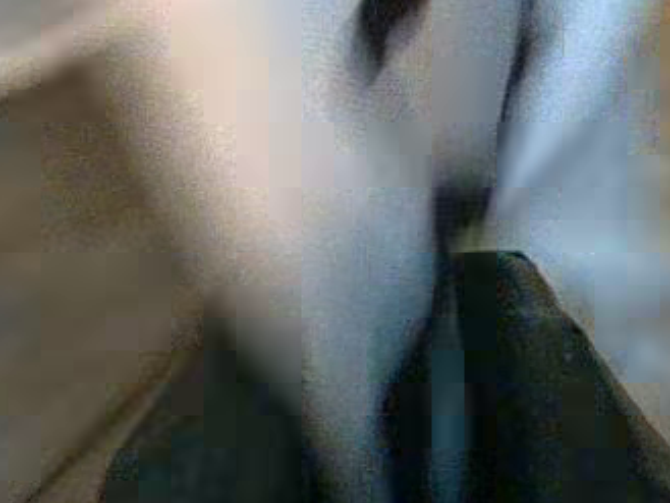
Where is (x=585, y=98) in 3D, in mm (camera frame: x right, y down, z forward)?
(30, -18, 98)

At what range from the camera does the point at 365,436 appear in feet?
0.219

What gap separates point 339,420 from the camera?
2.59 inches

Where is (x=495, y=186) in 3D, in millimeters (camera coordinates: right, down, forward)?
(17, -7, 90)

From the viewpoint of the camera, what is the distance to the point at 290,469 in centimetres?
6.0

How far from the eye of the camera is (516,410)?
65 mm

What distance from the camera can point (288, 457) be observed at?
6.1 cm

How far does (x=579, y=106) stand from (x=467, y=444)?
0.048 m

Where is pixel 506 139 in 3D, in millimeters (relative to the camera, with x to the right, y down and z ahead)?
(18, -12, 89)

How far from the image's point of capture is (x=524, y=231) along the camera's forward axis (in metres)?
0.104

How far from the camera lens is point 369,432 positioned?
6.7cm

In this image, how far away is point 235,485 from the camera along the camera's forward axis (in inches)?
2.36

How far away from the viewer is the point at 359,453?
6.6 cm
